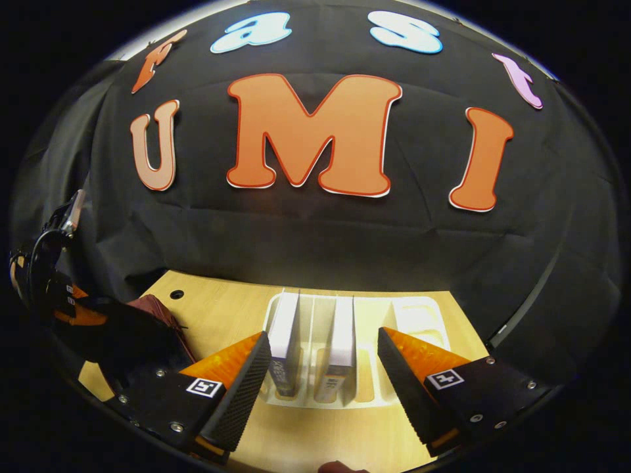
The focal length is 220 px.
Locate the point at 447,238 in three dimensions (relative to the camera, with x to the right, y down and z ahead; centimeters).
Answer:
(35.0, 0.5, 48.7)

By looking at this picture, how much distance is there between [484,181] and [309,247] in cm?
49.2

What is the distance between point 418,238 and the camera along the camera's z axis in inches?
19.49

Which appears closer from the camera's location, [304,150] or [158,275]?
[304,150]

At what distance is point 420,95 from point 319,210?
1.226ft

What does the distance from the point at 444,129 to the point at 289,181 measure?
363 mm

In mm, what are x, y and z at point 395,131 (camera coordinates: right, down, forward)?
(157, -237, 349)

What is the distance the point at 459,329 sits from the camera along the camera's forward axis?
0.46 meters

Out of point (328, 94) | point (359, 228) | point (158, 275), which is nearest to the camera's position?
point (328, 94)

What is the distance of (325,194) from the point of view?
44.5cm

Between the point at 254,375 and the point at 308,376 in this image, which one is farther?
the point at 308,376

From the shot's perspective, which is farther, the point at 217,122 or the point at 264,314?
the point at 264,314

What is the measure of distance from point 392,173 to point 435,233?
0.709 feet

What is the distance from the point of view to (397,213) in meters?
0.46

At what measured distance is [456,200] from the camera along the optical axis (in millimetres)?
413

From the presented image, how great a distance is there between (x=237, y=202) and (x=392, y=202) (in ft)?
1.18

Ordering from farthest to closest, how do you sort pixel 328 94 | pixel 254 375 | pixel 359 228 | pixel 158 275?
pixel 158 275 → pixel 359 228 → pixel 328 94 → pixel 254 375

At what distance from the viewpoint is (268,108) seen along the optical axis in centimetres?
35.0

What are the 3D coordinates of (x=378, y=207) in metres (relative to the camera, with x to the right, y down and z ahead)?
(0.139, -0.074, 0.451)

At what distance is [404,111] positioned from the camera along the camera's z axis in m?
0.32

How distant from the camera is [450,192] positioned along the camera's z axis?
1.329 feet

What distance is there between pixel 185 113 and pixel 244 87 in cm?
17.2

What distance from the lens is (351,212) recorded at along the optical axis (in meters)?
0.47
